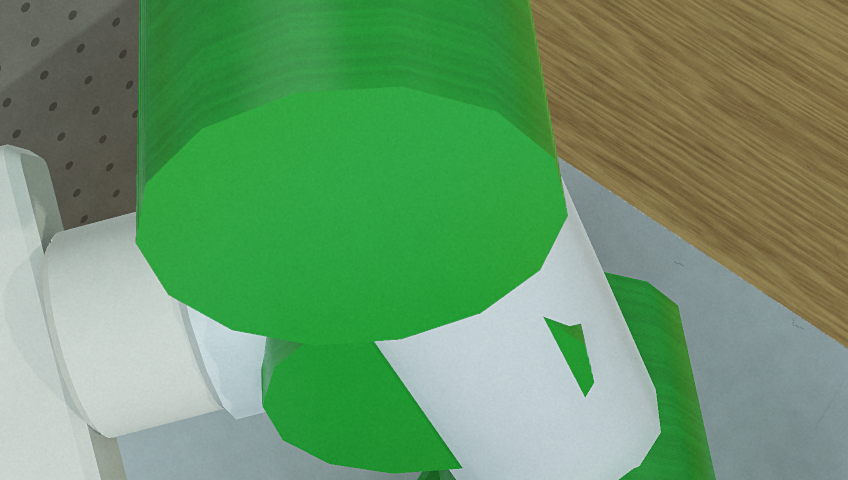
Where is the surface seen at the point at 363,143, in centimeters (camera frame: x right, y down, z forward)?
(-1.3, -2.1, 36.2)

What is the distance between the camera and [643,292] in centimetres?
61.3

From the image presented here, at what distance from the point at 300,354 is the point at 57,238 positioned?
101 mm

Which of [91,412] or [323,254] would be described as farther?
[91,412]

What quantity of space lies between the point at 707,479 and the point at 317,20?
0.950ft

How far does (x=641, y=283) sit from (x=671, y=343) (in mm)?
25

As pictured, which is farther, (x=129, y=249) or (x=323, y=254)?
(x=129, y=249)

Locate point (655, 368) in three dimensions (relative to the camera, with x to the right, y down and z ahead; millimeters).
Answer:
(84, 47, 593)

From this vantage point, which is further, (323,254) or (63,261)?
(63,261)

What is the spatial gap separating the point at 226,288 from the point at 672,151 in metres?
1.33

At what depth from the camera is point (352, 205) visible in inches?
14.95

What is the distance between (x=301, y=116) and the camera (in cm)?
35.2

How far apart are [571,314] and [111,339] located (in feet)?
0.47

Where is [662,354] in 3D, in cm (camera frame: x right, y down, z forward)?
(8.8, 4.2, 59.9)

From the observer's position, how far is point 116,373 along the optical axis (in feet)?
1.66

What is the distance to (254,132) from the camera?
35.5 cm

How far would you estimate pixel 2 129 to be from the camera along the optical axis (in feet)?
3.31

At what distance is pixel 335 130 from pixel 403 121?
15 millimetres

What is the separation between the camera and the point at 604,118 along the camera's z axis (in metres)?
1.72

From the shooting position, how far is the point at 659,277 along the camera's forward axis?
78.8cm

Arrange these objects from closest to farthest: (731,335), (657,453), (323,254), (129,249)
(323,254), (129,249), (657,453), (731,335)

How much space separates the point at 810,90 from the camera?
1741mm

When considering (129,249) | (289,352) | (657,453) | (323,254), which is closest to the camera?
(323,254)
